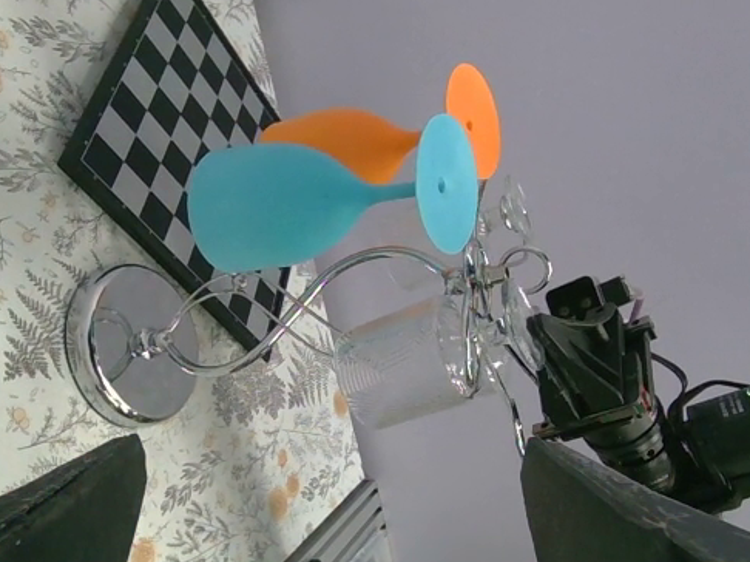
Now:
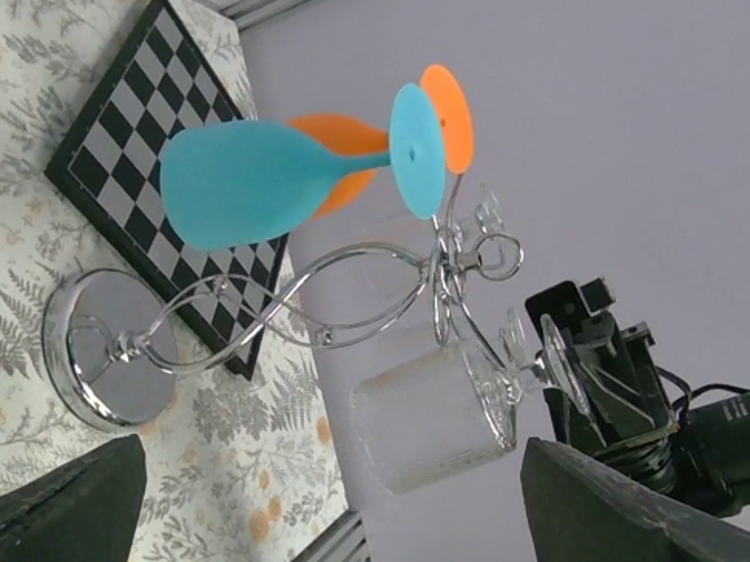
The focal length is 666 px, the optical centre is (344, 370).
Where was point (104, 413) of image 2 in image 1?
[125, 410]
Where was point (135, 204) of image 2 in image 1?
[149, 190]
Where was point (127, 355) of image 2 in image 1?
[148, 352]
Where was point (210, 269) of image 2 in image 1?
hidden
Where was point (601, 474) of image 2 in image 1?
on the gripper
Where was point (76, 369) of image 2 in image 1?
[98, 367]
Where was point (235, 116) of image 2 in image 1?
[249, 86]
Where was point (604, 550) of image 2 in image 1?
on the gripper
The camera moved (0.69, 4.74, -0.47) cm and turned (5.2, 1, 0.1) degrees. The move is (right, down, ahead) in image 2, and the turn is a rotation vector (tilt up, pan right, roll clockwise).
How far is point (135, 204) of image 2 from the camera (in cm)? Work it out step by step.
Same point in image 1: (149, 190)
Lens distortion: small
Corrected for the turn = (149, 190) rotated by (-5.2, -1, -0.1) degrees = (140, 253)
Parallax in y = 253 - 204 = 49 px
Pixels from centre = 253 - 370 = -117 px
Depth = (focal length × move down - pixels from centre × move ahead) / parallax = (666 × 4.74 - (-117) × (-0.47)) / 49 = (3156.84 - 54.99) / 49 = 3101.85 / 49 = 63.3 cm
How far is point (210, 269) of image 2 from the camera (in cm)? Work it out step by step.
Same point in image 1: hidden, so can't triangulate
Depth by eye ≈ 72.5 cm
